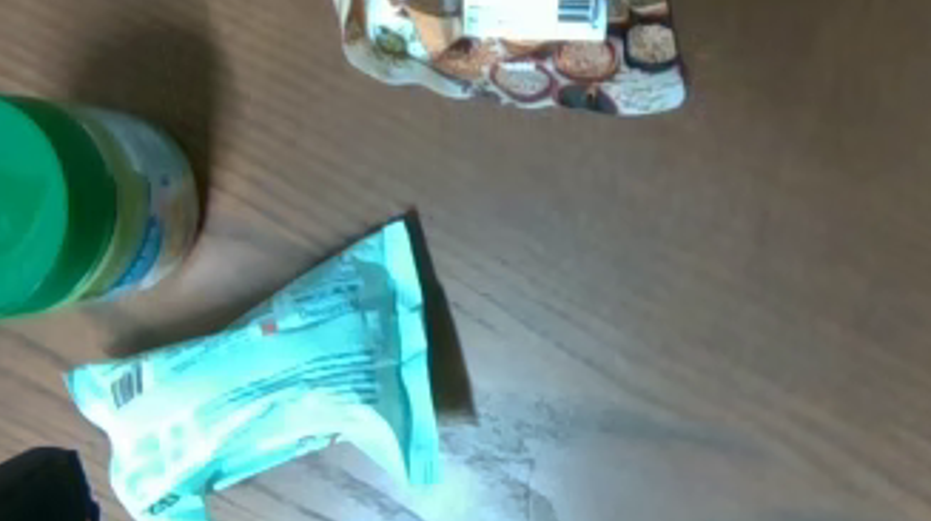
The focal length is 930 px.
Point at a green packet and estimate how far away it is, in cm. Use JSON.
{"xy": [306, 377], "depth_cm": 28.7}
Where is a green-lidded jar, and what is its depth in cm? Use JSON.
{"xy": [27, 214], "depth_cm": 25.5}
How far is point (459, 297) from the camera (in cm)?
32.6
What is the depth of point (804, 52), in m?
0.316
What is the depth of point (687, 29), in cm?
32.1
